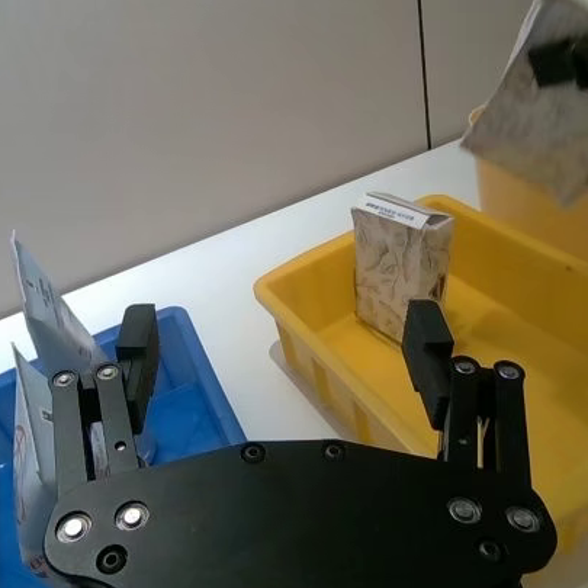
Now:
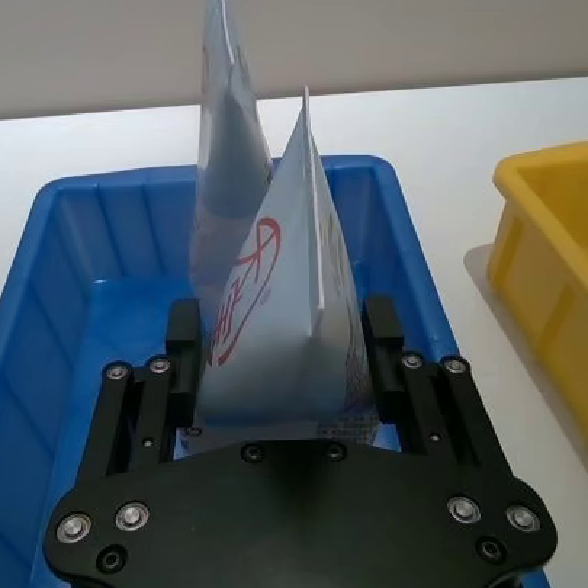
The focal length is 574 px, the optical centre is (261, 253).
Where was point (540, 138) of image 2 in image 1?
[309, 245]
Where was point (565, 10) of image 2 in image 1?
[299, 152]
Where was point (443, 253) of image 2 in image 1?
[253, 353]
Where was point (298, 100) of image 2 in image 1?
[130, 272]
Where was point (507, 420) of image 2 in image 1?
hidden
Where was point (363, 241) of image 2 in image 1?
[189, 365]
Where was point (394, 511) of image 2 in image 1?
on the gripper
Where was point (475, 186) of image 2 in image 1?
hidden
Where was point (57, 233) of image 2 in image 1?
out of view
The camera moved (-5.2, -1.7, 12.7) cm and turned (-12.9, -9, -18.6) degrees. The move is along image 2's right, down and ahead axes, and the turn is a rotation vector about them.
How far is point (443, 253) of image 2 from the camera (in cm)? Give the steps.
Match in image 1: (253, 353)
Lens distortion: small
With the camera's turn undone = (253, 353) rotated by (12.9, 9, 18.6) degrees = (331, 232)
Shift in x = 331 - 443 = -112 px
Pixels from centre = 331 - 261 = 70 px
Depth = (focal length * move right - pixels from centre * move ahead) / shift = (574 * (-5.2) - 70 * 12.7) / (-112) = (-2984.8 - 889) / (-112) = -3873.8 / (-112) = 34.6 cm
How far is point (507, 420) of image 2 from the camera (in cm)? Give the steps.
Match in image 1: hidden, so can't triangulate
Depth ~ 26.9 cm
